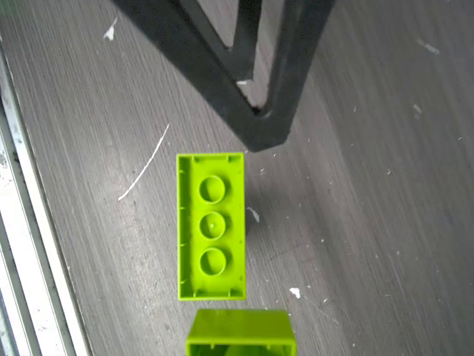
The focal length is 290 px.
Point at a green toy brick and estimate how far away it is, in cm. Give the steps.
Position in the image: (211, 175)
Edge pixels: (177, 227), (244, 226)
Size in pixels = sqrt((244 - 177)^2 + (227 - 226)^2) = 67 px
True size: about 3.1 cm
Depth = focal length * true size / size in pixels = 290 * 3.1 / 67 = 13.4 cm
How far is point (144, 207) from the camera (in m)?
0.26
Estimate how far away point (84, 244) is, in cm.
26.3
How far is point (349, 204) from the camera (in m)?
0.26
